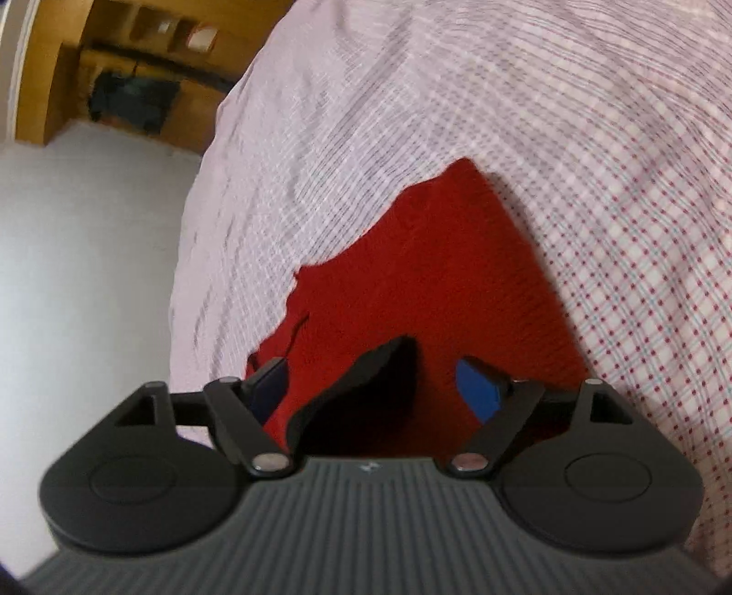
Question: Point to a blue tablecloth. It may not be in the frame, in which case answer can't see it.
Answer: can't see it

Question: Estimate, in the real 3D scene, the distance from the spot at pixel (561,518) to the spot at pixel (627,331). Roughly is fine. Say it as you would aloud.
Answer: Four inches

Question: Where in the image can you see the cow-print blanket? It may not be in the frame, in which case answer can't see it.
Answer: can't see it

